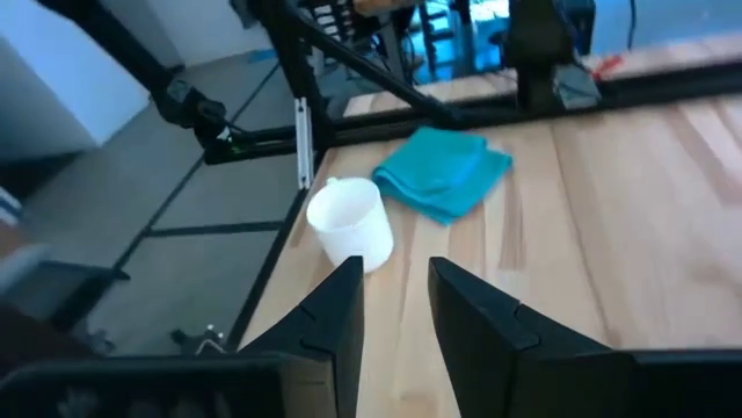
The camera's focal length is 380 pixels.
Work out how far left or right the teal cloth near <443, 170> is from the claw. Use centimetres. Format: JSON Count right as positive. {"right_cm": 9.4}
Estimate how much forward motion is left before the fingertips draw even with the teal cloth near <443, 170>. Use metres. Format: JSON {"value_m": 0.432}
